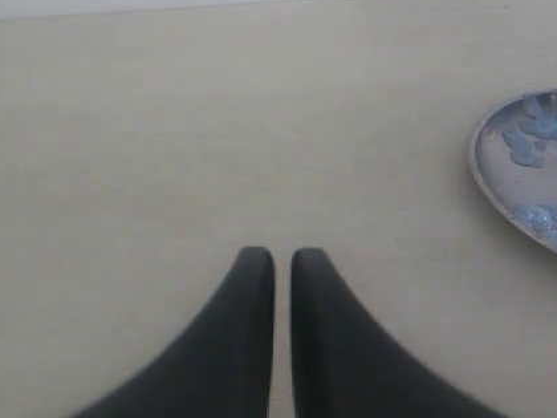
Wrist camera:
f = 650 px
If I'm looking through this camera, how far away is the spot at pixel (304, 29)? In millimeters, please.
615 mm
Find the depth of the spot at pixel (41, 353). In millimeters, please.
331 mm
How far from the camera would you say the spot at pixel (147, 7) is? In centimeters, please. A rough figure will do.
66 cm
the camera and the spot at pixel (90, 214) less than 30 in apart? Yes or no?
yes
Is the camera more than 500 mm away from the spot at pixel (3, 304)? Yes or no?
no
